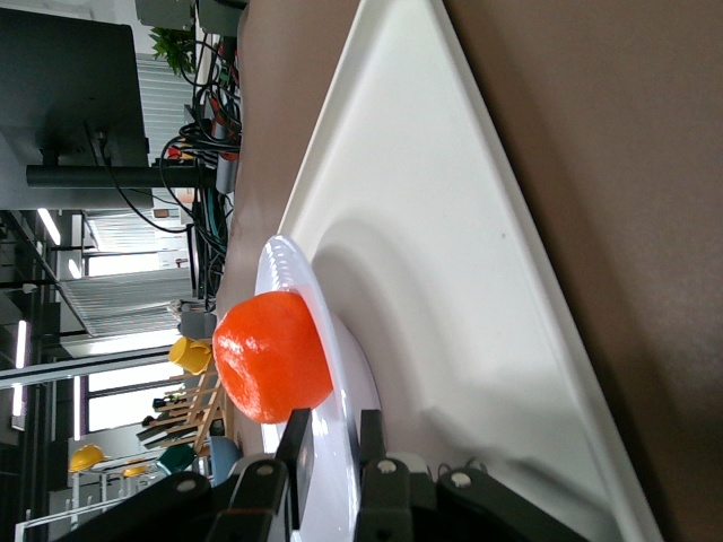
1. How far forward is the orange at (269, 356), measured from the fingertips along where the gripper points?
5.5 cm.
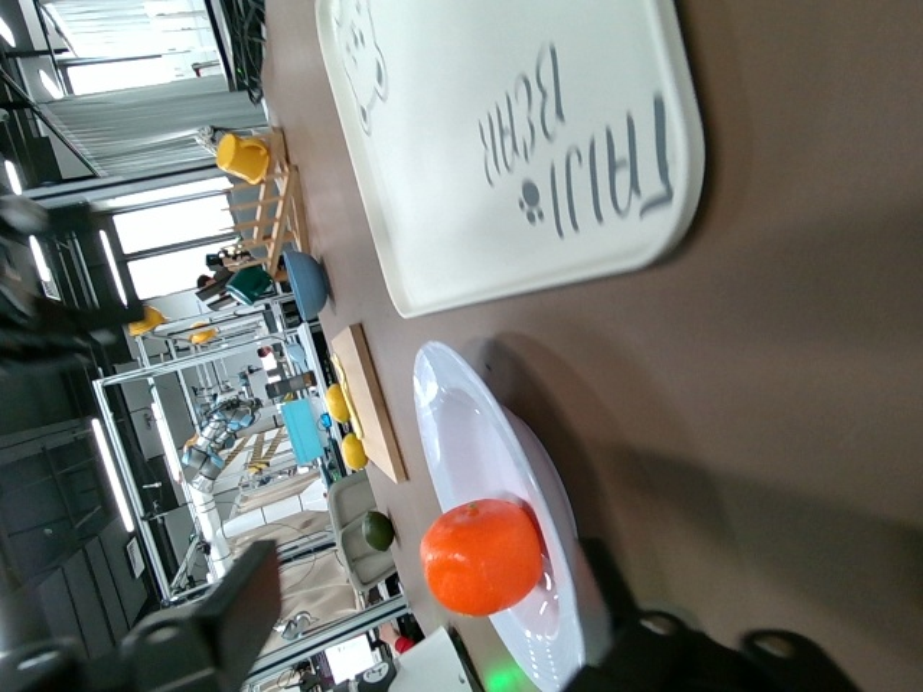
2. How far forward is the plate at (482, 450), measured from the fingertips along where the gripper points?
21.6 cm.
